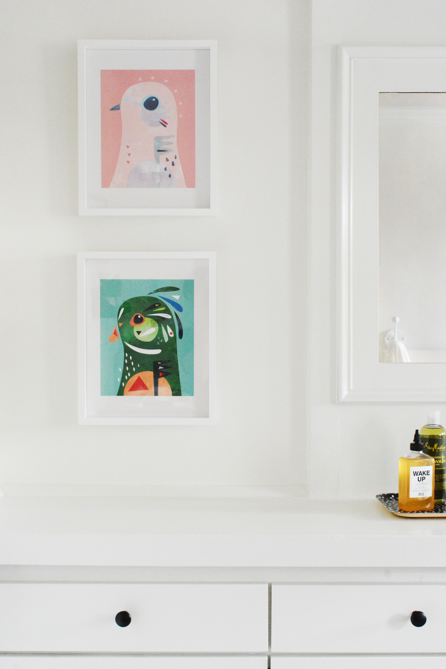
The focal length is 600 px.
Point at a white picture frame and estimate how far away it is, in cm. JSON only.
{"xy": [115, 130], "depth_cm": 132.5}
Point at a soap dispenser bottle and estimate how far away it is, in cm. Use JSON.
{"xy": [416, 479], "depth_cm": 119.0}
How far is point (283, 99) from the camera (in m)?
1.34
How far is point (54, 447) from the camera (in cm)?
136.0
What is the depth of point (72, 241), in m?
1.35
